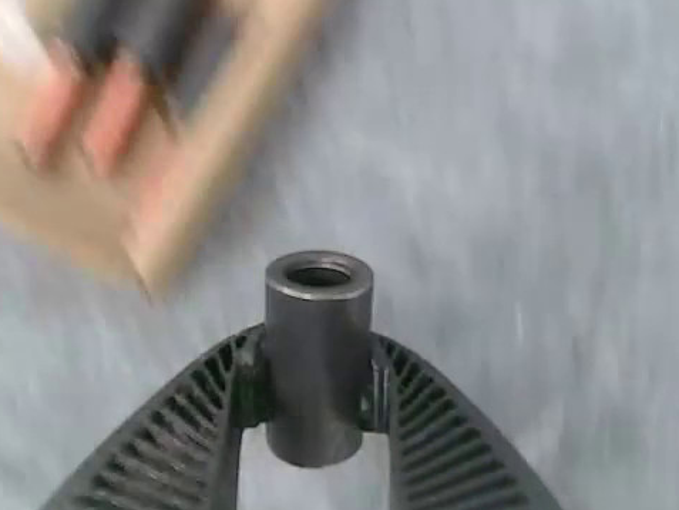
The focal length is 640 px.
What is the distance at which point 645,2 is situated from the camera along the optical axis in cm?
23.7

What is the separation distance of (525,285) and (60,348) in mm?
134

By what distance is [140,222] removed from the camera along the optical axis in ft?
0.521

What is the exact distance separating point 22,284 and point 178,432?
106 millimetres

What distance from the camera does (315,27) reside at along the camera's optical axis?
21.2cm

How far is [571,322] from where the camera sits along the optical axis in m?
0.191

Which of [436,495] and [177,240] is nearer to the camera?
[436,495]

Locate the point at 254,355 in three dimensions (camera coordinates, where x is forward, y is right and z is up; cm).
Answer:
(11.6, -1.5, -1.8)

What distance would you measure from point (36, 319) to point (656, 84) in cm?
21.7

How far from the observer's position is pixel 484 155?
210mm

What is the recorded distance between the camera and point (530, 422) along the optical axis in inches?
7.20

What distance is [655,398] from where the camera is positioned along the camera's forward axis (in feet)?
0.615

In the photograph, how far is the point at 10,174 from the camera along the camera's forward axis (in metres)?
0.192

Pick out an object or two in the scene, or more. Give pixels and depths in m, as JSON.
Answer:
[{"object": "black hollow sleeve", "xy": [318, 332], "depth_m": 0.109}]

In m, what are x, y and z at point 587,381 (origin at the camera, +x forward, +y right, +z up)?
(0.187, 0.073, -0.037)

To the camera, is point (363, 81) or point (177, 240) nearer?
point (177, 240)

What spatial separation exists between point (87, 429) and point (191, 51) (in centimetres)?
11.6

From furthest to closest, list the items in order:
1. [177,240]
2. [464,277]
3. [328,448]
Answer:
[464,277], [177,240], [328,448]
